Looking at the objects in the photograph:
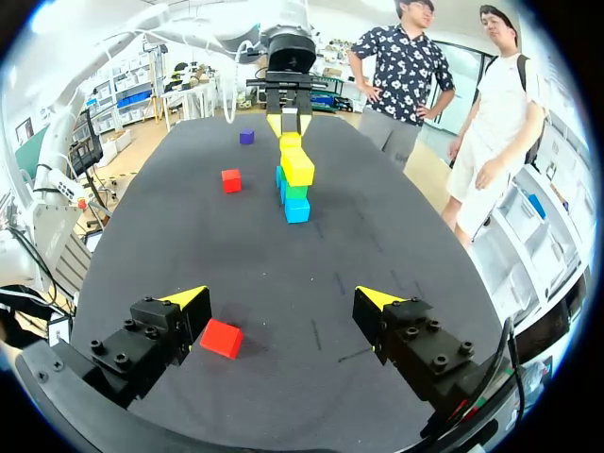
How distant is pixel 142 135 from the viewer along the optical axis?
2435mm

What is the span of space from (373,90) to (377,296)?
3.102 feet

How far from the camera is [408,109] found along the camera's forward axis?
0.682 m

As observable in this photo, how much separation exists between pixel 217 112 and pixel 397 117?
129.23 inches

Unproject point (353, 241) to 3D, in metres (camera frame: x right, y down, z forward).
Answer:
(0.094, 0.031, 0.284)

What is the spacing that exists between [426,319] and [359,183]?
1.212 ft

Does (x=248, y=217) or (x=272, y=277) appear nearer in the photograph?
(x=272, y=277)

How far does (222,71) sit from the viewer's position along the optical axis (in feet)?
9.208

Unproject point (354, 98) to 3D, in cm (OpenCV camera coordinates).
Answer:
(142.7, -267.8, 364.2)

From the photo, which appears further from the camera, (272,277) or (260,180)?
(260,180)

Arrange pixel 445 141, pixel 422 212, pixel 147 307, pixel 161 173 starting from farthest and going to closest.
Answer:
1. pixel 445 141
2. pixel 161 173
3. pixel 422 212
4. pixel 147 307

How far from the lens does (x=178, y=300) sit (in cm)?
8.1

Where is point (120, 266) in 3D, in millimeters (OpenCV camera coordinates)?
(-249, 68, 209)

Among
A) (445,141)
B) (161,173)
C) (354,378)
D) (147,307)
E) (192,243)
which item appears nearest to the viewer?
(147,307)

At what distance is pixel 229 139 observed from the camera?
20.09 inches

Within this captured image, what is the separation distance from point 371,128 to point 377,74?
0.286 m

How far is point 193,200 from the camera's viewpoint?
321 millimetres

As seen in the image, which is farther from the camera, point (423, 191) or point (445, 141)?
point (445, 141)

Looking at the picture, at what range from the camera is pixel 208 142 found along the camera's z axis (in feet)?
1.622

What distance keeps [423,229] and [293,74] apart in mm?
356

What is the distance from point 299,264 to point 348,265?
0.066 meters

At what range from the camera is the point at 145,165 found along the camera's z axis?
0.402 meters

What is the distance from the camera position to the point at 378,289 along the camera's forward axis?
0.228 metres
